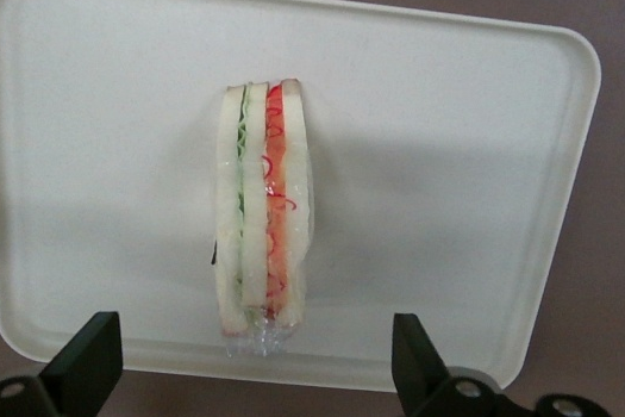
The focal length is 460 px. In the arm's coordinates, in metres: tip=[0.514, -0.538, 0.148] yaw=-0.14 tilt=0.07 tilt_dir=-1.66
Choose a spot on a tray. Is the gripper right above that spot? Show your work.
Tray: pixel (89, 119)
Spot straight below the gripper: (268, 249)
Gap right in the image: about -0.116 m
Gap up in the image: about 0.053 m
Image right, in the arm's axes = (cos(yaw), sin(yaw)) = (cos(-0.14), sin(-0.14)) = (0.990, -0.140)
Image up, in the arm's axes = (-sin(yaw), cos(yaw)) = (0.140, 0.990)
Move = gap right * image right + gap up * image up = -0.116 * (0.990, -0.140) + 0.053 * (0.140, 0.990) = (-0.107, 0.069) m
New position = tip + move = (0.514, -0.538) + (-0.107, 0.069) = (0.407, -0.469) m
Length of the move = sqrt((-0.107)^2 + 0.069^2) = 0.127 m
Lined up (within 0.02 m)? 0.127 >= 0.02, so no
